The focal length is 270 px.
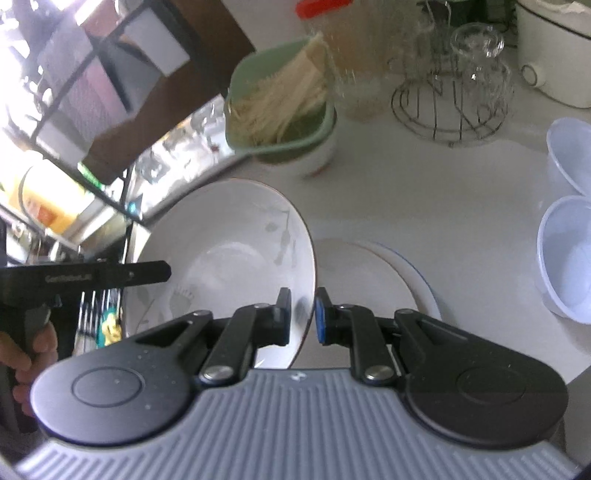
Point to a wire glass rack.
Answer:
[450, 107]

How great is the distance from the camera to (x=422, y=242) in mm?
251

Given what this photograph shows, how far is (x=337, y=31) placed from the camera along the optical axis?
31.3 centimetres

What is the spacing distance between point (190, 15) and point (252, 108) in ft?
0.68

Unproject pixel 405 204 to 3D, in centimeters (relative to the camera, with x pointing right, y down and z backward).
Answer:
(11.6, -2.2, -27.9)

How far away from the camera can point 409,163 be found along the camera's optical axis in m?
0.30

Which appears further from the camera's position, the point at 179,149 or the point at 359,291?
the point at 179,149

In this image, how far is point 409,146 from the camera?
1.027ft

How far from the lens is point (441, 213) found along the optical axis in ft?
0.84

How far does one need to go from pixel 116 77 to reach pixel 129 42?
0.184 feet

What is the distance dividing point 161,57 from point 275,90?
17.2cm

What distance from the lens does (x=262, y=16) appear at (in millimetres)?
359

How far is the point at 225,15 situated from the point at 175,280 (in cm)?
39.3

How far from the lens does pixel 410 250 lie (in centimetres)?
25.2

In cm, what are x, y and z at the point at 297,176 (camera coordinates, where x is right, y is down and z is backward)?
(-0.2, -6.6, -36.3)

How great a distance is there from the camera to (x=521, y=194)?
22.2cm

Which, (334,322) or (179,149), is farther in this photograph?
(179,149)

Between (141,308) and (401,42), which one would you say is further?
(401,42)
